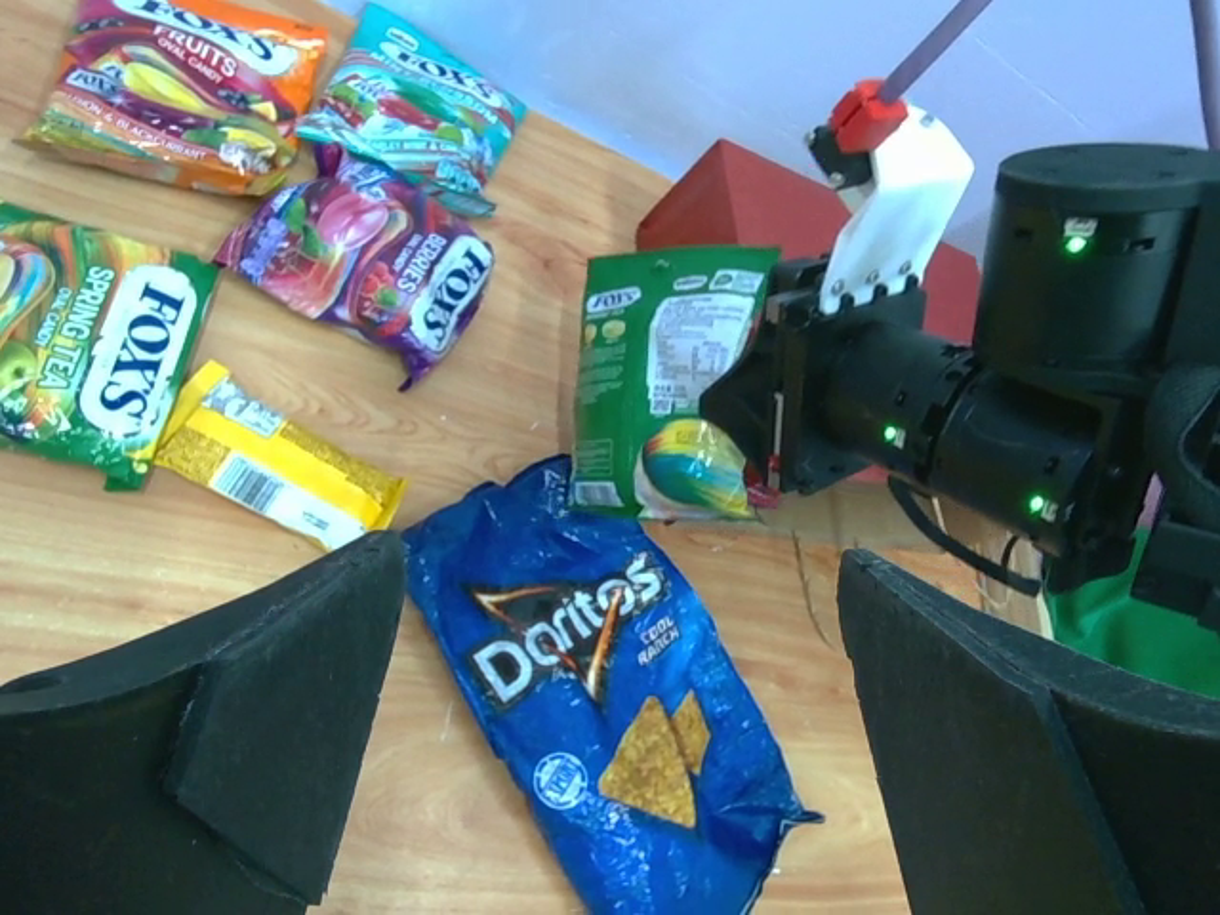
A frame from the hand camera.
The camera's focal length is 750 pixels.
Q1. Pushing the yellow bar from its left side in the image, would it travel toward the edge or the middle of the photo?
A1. The middle

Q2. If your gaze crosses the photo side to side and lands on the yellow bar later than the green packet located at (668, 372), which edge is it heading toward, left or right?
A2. Left

